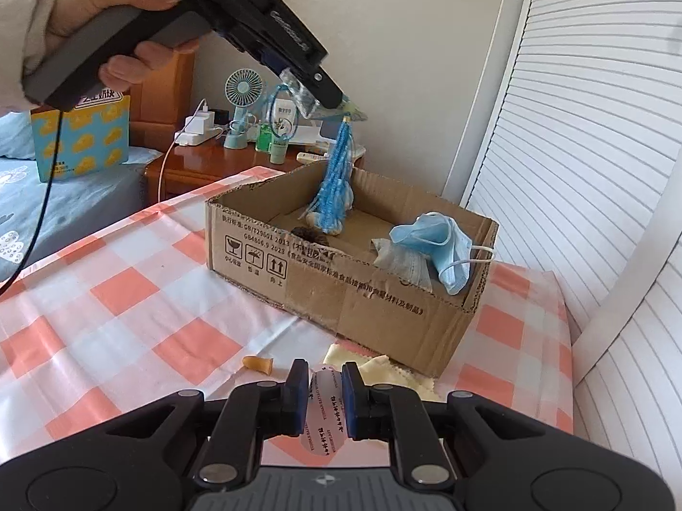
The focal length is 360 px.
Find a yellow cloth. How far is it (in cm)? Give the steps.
Position in the image: (388, 370)
Edges: (325, 356), (434, 386)
Apparent size = √((434 − 325)² + (386 − 356)²) = 113 px
Real size ≈ 9.6 cm
Distance = focal length × real size ÷ apparent size = 360 × 9.6 ÷ 113 = 30.6 cm
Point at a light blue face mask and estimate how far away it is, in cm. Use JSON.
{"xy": [438, 243], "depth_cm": 38.0}
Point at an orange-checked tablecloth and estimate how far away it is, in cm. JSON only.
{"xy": [119, 294], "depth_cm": 30.9}
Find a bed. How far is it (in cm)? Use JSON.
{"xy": [24, 197], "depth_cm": 55.9}
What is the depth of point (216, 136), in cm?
91.3
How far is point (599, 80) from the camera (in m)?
0.392
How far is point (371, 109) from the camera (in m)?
0.960
